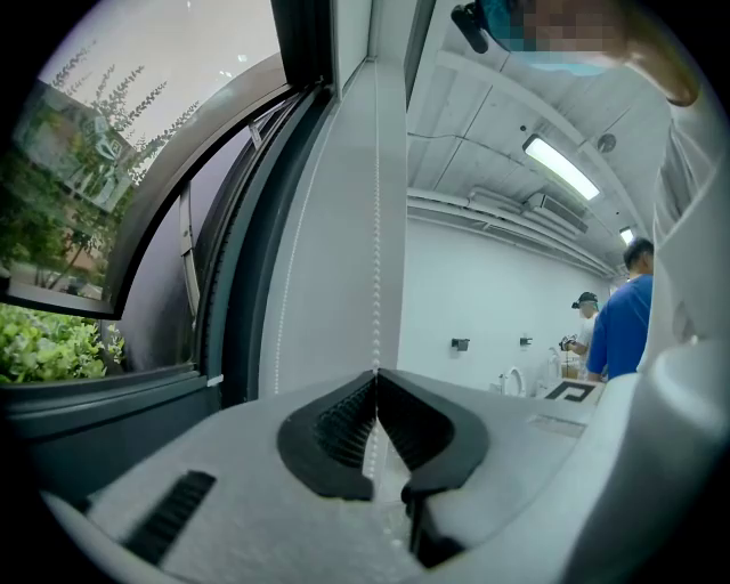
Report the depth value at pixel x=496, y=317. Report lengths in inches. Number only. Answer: 71.6
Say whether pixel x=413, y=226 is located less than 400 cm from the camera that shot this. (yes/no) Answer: yes
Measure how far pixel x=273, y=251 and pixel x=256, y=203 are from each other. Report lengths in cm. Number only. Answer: 8.8
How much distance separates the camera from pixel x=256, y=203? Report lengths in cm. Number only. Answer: 24.0
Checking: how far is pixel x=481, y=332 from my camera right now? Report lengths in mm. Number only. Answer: 1773
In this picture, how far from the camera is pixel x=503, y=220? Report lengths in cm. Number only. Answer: 171.9
